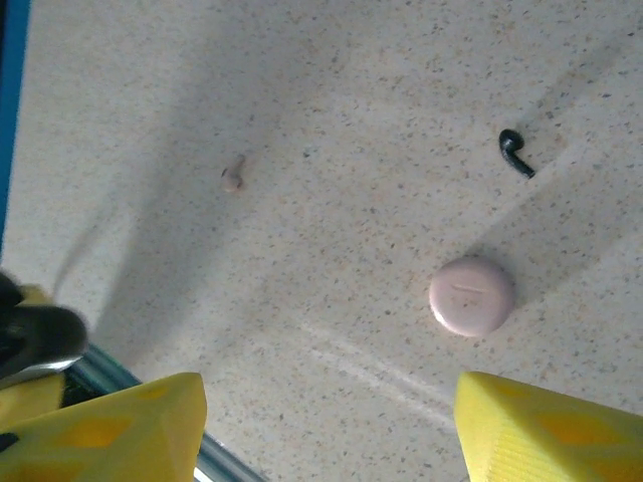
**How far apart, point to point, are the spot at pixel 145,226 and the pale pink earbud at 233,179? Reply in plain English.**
The real-world distance between the spot at pixel 145,226 and the pale pink earbud at 233,179 is approximately 136 millimeters.

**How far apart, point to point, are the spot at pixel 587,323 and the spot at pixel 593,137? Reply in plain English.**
The real-world distance between the spot at pixel 587,323 and the spot at pixel 593,137 is approximately 107 millimeters.

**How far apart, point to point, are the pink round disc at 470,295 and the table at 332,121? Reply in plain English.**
The real-world distance between the pink round disc at 470,295 and the table at 332,121 is approximately 162 millimeters.

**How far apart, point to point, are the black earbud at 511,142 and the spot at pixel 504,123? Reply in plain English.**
The real-world distance between the black earbud at 511,142 and the spot at pixel 504,123 is approximately 17 millimeters.

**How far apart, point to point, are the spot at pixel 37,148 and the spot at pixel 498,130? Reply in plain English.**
The real-world distance between the spot at pixel 37,148 and the spot at pixel 498,130 is approximately 548 millimeters.

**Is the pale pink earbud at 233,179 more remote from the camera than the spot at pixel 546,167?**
Yes.

